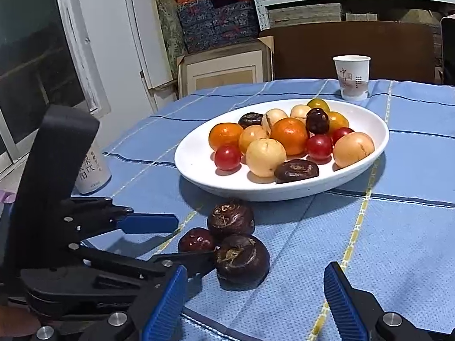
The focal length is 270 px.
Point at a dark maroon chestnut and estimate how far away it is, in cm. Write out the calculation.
Pixel: (241, 256)
Edge pixels: (216, 260), (269, 260)
Size in the image = 269 - 216 = 53 px
True size: about 3.8 cm
Distance = focal length * true size / size in the image = 270 * 3.8 / 53 = 19.4 cm
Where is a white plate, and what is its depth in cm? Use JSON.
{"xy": [277, 192], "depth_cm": 21.4}
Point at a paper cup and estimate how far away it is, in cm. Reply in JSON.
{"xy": [352, 67], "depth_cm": 42.1}
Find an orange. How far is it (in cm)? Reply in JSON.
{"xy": [289, 131], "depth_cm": 28.8}
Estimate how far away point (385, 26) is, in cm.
94.5
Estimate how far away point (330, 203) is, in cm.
24.3
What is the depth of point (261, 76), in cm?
130.7
